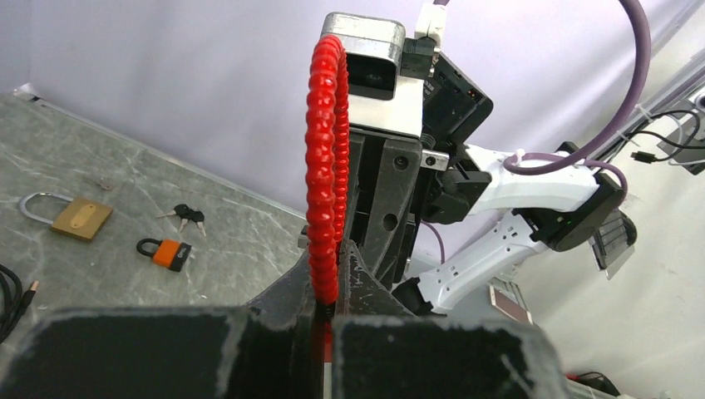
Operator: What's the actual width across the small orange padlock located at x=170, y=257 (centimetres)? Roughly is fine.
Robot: 4 centimetres
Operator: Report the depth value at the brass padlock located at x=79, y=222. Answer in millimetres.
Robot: 501 millimetres
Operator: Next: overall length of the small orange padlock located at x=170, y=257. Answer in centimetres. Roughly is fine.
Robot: 8 centimetres
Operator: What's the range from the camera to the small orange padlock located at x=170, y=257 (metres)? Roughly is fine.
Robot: 0.53 metres
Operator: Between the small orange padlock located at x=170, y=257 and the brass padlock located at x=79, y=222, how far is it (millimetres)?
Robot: 129 millimetres
